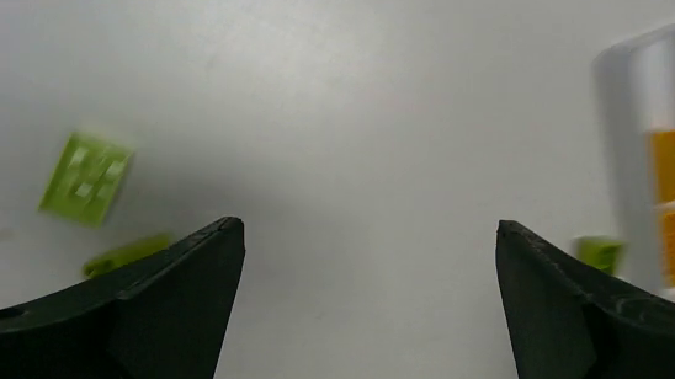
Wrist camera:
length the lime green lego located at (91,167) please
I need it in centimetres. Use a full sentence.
Along its longest axis, the lime green lego located at (91,167) measures 5.1 cm.
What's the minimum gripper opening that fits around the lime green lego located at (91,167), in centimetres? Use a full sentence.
The lime green lego located at (91,167) is roughly 3.5 cm across.
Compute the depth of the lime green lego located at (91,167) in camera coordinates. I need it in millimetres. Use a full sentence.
The lime green lego located at (91,167) lies at roughly 287 mm from the camera.
